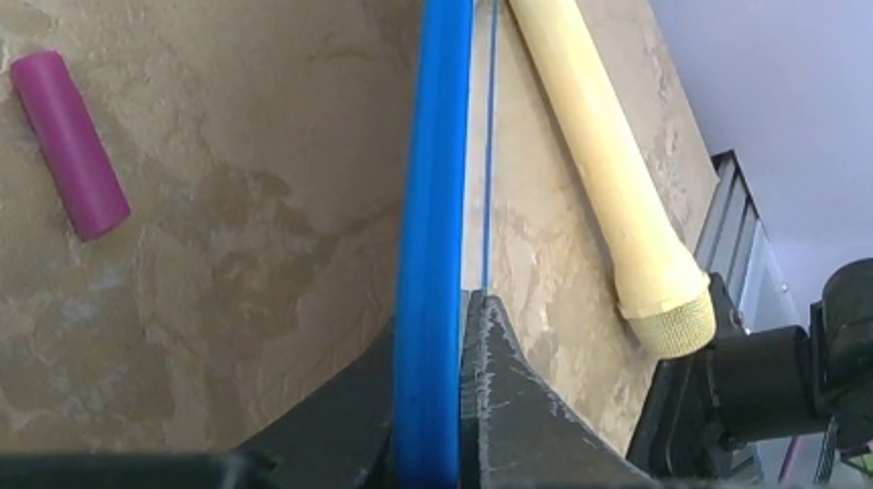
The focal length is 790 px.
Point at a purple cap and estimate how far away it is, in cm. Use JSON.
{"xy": [86, 179], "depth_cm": 17.5}
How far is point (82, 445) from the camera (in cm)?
16.7
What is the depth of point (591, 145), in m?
0.406
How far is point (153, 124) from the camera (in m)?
0.205
